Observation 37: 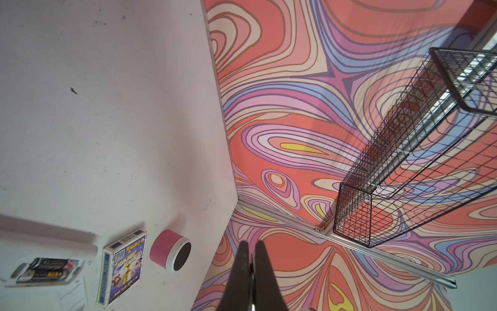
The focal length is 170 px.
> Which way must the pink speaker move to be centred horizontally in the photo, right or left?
Right
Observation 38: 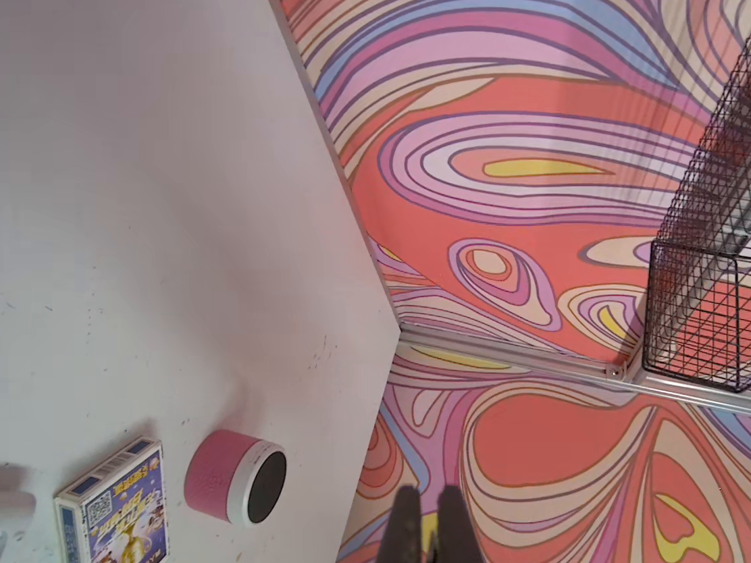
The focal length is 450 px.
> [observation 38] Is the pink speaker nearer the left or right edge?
Left
